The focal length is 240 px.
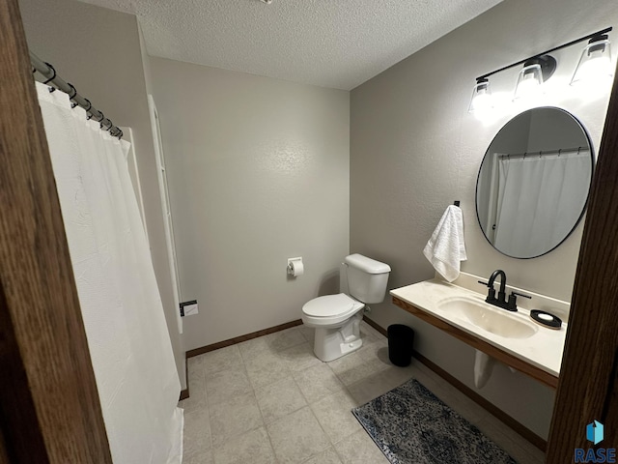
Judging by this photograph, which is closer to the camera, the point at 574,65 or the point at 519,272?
the point at 574,65

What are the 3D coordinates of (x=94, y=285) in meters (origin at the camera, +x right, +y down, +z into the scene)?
(-0.66, 0.16, 0.75)

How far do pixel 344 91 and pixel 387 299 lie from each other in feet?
6.92

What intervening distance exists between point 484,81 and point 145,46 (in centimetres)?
214

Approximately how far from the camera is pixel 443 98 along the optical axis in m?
1.68

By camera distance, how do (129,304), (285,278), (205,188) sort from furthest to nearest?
1. (285,278)
2. (205,188)
3. (129,304)

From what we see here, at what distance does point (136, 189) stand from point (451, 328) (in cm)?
196

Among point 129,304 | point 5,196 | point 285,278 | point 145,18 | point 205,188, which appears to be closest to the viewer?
point 5,196

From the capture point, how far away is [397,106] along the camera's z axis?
2.01 metres

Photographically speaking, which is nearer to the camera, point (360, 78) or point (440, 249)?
point (440, 249)

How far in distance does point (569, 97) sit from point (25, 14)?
8.55 feet

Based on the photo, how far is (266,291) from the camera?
2.42 m

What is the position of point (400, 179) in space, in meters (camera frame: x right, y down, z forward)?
(0.76, -0.44, 2.05)

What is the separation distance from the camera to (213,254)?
2.15 m

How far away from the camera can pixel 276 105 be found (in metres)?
2.20

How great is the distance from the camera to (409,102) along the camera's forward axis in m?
1.91

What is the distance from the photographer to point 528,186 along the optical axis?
1.36m

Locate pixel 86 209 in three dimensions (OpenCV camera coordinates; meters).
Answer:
(-0.67, -0.07, 0.74)

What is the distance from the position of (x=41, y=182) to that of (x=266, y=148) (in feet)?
6.66

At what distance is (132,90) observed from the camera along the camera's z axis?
1.38m

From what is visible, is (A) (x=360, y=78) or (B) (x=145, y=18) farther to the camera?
(A) (x=360, y=78)

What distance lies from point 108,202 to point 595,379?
4.54 feet

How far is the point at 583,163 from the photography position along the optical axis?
1.16m
